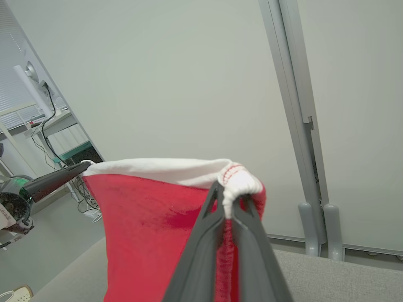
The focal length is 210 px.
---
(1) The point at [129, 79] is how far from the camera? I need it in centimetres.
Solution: 77.7 centimetres.
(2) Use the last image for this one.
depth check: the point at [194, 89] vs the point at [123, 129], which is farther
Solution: The point at [123, 129].
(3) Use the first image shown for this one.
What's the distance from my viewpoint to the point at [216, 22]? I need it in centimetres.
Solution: 51.0 centimetres.
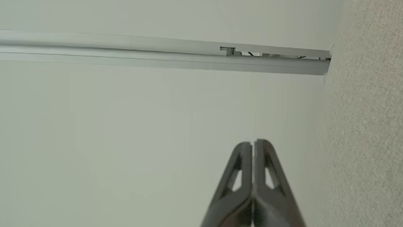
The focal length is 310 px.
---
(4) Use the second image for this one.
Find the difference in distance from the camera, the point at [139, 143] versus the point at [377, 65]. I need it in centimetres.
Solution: 47.8 centimetres.
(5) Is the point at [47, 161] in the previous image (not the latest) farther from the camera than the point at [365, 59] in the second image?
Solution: Yes.
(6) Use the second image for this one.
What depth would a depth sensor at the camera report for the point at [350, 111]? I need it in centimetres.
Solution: 28.4 centimetres.
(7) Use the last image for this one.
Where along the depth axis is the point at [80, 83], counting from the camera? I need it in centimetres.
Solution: 65.2 centimetres.
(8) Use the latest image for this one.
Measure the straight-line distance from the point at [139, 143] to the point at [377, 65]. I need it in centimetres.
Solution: 56.6 centimetres.
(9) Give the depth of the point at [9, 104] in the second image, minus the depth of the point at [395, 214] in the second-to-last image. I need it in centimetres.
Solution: 24.8 centimetres.
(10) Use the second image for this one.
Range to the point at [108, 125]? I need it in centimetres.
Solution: 69.8 centimetres.
